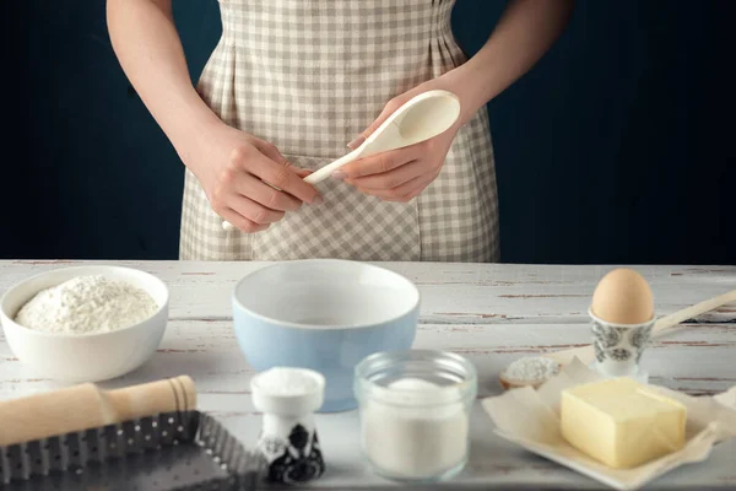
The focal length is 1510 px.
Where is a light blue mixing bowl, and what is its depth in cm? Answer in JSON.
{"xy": [324, 318], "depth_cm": 119.9}
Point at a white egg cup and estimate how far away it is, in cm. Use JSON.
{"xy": [620, 347], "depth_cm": 111.8}
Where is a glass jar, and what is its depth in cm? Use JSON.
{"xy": [416, 413], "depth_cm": 100.0}
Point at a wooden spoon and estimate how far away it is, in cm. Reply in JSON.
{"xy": [399, 131], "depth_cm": 127.0}
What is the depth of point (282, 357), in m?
1.079
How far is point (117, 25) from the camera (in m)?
1.565
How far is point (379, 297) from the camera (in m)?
1.188
